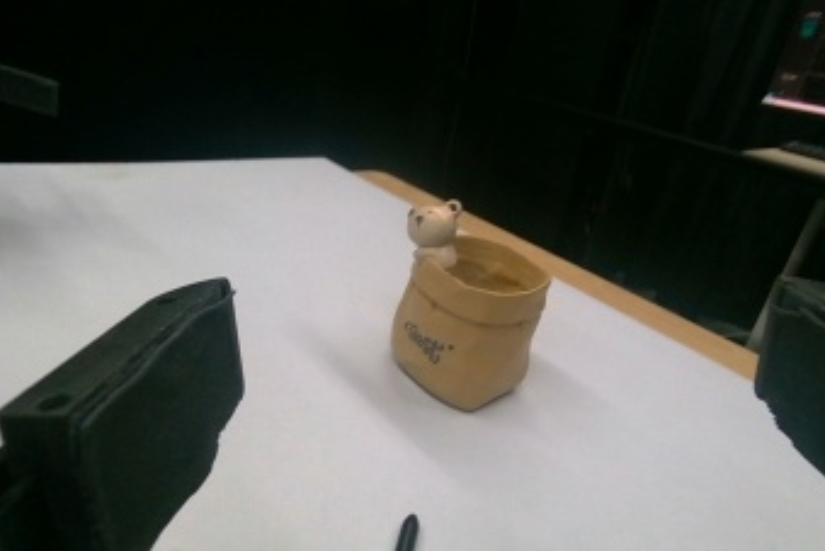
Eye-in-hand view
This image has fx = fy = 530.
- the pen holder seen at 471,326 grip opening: 8.0 centimetres.
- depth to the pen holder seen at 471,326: 27.6 centimetres.
